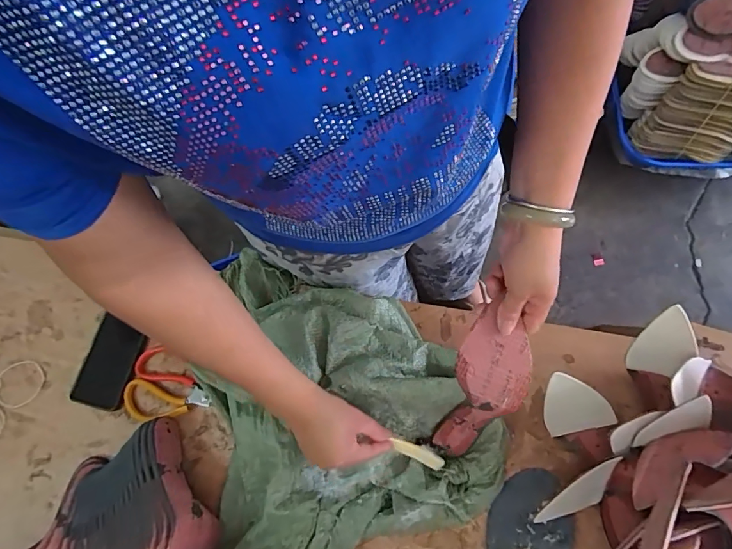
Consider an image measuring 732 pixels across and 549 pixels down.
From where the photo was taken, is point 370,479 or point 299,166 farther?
point 370,479

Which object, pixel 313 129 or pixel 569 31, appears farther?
pixel 569 31

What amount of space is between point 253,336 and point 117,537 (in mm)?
333

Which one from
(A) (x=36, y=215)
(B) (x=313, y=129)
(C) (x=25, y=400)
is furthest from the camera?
(C) (x=25, y=400)

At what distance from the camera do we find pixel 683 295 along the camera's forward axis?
123.7 cm

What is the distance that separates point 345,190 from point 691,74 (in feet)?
3.953

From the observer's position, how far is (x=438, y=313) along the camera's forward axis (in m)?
0.612

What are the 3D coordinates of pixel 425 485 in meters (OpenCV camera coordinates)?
(0.076, 0.265, 0.519)

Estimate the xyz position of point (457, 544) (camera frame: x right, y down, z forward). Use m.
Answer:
(0.118, 0.346, 0.527)

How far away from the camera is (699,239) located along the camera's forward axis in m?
1.280

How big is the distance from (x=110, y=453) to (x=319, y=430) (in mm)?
374

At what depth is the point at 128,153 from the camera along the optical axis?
0.212 metres

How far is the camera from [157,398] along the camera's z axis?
2.131 feet

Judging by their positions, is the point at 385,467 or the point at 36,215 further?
the point at 385,467

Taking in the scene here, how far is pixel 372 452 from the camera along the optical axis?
48.1 centimetres

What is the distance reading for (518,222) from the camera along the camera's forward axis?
1.299 feet

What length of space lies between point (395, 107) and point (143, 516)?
571mm

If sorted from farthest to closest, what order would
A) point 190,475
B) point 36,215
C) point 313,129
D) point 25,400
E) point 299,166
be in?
point 25,400
point 190,475
point 36,215
point 299,166
point 313,129

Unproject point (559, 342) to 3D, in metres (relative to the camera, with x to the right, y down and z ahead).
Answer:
(0.275, 0.095, 0.570)

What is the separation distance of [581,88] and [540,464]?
45.7 centimetres

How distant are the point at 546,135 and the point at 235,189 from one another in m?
0.275

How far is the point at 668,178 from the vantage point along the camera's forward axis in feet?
4.444

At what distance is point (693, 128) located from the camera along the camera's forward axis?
1.082 metres
